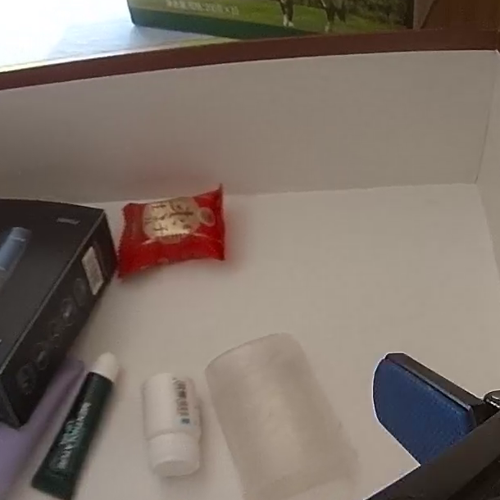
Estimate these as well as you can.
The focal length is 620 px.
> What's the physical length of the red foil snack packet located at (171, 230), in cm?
6.4 centimetres, roughly.
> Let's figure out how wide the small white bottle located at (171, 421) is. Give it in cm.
My estimate is 2.8 centimetres.
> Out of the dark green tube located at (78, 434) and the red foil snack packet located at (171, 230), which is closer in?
The dark green tube is closer to the camera.
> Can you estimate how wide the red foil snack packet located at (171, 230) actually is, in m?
roughly 0.039 metres
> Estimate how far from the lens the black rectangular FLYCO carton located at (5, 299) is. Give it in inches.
Approximately 12.2 inches.
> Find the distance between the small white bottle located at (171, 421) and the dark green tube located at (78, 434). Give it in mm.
It's about 54 millimetres.
